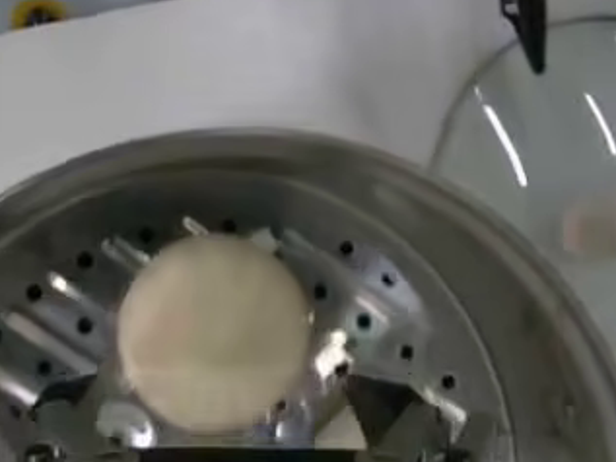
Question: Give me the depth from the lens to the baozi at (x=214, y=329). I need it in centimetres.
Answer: 24.0 centimetres

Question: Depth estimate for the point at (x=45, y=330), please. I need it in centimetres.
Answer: 24.7 centimetres

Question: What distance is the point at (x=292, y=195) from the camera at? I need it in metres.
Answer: 0.282 metres

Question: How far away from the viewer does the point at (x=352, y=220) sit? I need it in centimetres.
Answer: 28.7 centimetres

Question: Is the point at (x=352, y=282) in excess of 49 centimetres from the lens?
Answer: no

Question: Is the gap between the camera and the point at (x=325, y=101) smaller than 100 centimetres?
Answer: yes

